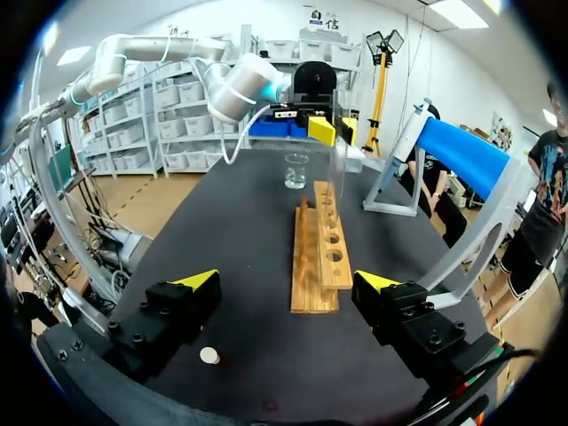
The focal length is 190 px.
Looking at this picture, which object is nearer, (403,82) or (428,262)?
(428,262)

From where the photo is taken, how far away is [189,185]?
201.8 cm

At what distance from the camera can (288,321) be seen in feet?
0.74

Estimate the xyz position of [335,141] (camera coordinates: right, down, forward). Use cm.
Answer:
(5.3, -7.4, 19.6)

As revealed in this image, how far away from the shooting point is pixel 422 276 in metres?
0.28

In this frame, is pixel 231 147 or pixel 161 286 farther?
pixel 231 147

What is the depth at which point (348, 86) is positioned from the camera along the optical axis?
1.80 meters

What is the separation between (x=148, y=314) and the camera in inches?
1.97

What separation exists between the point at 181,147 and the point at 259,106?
1205 millimetres

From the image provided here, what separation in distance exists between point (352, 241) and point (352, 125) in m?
0.24

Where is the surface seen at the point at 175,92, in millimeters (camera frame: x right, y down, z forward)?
(-1277, -1303, 1547)

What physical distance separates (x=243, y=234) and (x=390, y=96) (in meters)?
2.54

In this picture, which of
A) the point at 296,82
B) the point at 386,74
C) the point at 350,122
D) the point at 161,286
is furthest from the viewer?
the point at 386,74

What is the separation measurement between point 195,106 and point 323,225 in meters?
2.63

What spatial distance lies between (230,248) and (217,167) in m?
0.40

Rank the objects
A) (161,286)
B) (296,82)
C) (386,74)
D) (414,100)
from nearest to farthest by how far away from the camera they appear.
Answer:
(161,286)
(296,82)
(386,74)
(414,100)

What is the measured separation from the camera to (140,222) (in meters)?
1.43

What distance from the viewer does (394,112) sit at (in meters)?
1.96

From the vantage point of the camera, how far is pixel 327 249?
9.08 inches

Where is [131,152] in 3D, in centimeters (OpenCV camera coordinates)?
(-250.1, -88.6, 213.0)

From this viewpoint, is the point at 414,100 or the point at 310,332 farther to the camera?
the point at 414,100

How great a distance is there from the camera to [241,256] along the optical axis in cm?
31.9

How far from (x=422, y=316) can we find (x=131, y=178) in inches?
130.61
